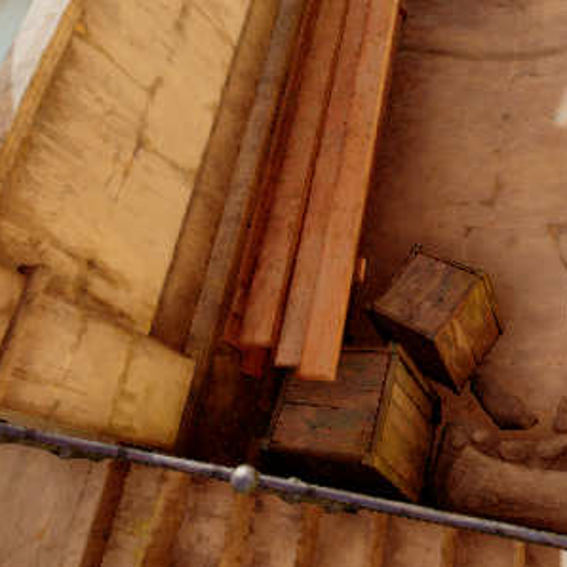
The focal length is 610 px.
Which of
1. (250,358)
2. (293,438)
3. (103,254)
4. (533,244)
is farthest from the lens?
(533,244)

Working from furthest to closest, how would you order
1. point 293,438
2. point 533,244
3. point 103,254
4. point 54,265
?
point 533,244 > point 293,438 > point 103,254 > point 54,265

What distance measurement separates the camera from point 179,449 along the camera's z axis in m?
3.32

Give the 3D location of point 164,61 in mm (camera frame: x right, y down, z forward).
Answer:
(-674, -1278, 3445)

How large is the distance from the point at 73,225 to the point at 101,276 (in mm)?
295

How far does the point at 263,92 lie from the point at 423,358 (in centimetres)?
210

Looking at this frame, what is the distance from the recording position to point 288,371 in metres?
3.84

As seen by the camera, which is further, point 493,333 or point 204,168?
point 493,333

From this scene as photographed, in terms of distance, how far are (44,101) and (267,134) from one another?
63.1 inches

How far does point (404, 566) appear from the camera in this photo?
300 cm

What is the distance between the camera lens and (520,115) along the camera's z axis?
5.05 metres

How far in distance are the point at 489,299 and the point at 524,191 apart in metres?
1.27

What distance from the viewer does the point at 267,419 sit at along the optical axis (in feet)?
12.8

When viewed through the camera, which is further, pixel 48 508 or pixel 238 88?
pixel 238 88

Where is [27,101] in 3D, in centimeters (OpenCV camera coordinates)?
(-113, -81, 271)

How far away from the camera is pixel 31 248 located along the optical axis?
2.76 m

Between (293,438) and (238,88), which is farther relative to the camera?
(238,88)

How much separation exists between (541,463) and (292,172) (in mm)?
2304

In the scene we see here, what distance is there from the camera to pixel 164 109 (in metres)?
3.44

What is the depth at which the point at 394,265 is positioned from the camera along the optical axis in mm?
4771

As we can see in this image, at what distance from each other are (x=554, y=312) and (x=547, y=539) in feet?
6.65

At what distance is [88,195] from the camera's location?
119 inches

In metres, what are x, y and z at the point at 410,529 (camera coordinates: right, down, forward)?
(0.63, 1.20, 3.05)
